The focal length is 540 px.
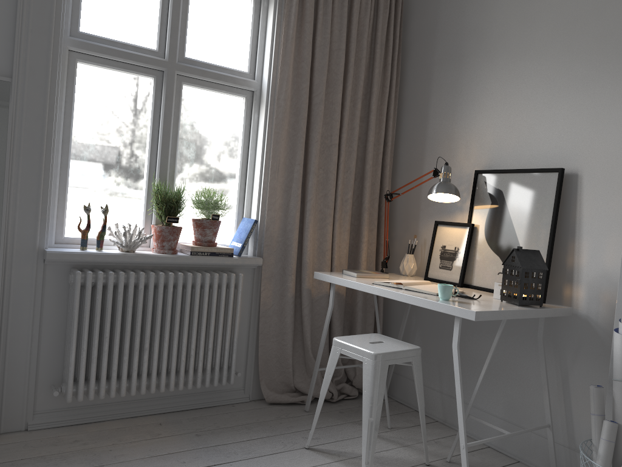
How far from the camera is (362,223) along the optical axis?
322 centimetres

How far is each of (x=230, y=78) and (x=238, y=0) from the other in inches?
17.7

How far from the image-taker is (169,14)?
2.75 metres

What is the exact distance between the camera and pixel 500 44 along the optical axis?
2803 mm

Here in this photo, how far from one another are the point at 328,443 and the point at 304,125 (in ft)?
5.44

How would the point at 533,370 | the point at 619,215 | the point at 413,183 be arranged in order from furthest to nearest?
the point at 413,183 → the point at 533,370 → the point at 619,215

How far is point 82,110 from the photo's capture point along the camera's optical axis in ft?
8.53

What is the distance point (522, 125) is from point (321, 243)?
124 centimetres

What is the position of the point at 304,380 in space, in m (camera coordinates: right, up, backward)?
(-0.04, -0.85, -3.09)

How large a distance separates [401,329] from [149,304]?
4.79 feet

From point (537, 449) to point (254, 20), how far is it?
8.68ft

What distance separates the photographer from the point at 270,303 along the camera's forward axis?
303 centimetres

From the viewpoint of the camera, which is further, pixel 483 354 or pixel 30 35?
pixel 483 354

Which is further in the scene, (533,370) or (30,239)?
(533,370)

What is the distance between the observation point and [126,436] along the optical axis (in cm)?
246

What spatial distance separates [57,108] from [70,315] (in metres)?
0.94

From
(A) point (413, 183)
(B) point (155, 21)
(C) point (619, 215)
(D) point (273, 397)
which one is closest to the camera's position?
(C) point (619, 215)

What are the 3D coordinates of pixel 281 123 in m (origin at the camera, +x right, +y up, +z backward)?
(-0.16, 0.59, -2.95)

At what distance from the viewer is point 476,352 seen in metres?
2.82

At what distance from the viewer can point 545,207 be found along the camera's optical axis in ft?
8.13

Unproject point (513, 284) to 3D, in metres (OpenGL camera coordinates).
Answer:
(0.86, -0.22, -2.28)

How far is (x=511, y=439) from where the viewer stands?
8.61ft

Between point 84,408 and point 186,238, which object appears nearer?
point 84,408
